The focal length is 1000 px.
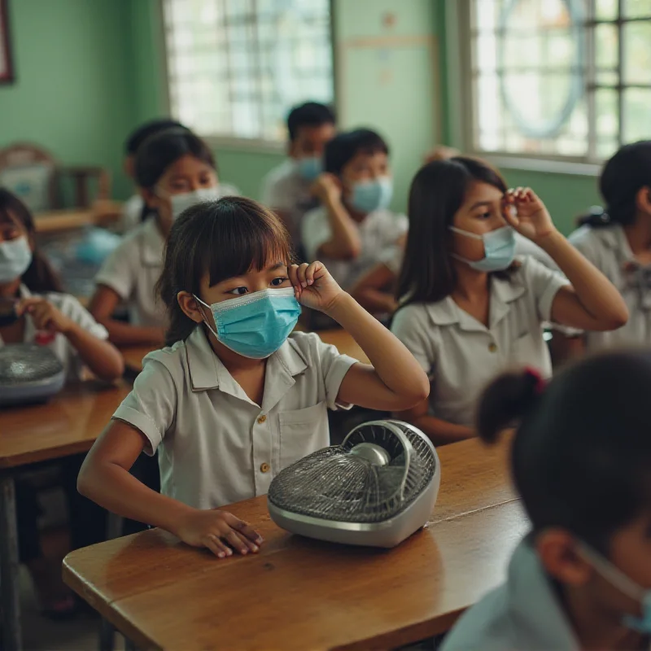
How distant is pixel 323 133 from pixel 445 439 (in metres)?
2.63

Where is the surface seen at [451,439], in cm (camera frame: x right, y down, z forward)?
(27, 25, 217)

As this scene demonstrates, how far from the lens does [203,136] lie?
25.3ft

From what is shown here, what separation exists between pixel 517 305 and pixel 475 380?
0.21m

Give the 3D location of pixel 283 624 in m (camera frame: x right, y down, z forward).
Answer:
(-0.05, 0.38, 1.25)

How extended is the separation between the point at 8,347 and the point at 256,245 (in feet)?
3.05

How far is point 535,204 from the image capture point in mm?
2275

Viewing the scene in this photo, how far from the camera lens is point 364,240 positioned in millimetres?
3850

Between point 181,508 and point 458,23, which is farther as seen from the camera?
point 458,23

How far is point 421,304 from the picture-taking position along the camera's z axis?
7.57 ft

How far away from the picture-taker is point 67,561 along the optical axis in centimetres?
147

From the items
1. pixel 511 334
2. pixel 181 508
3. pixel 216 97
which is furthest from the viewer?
pixel 216 97

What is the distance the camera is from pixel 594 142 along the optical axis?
15.3ft

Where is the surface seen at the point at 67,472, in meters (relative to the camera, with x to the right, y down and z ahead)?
(-0.71, 0.40, 2.72)

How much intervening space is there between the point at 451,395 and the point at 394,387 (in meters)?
0.59

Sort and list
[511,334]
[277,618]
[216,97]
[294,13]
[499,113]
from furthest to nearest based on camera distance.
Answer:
[216,97] > [294,13] > [499,113] > [511,334] > [277,618]

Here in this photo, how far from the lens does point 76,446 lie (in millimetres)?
2070

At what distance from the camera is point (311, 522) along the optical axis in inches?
56.1

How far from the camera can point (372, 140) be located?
379 centimetres

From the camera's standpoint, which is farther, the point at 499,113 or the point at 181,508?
the point at 499,113

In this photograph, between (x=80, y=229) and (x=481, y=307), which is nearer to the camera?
(x=481, y=307)

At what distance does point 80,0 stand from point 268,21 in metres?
2.04

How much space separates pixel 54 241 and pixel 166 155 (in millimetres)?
3921
